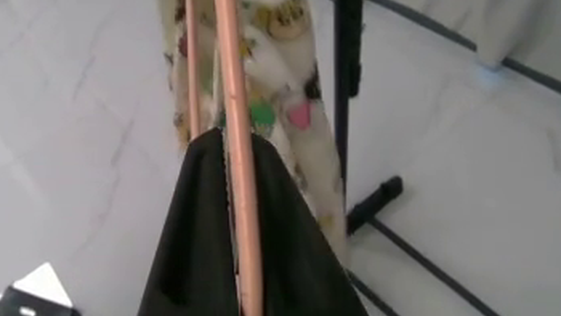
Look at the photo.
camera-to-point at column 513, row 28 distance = 1.47 m.
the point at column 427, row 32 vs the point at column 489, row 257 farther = The point at column 427, row 32.
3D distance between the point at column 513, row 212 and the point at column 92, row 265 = 1.01 m.
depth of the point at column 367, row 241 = 1.27 m.
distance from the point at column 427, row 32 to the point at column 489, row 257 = 0.75 m.
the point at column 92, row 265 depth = 1.24 m.
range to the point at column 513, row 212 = 1.30 m.
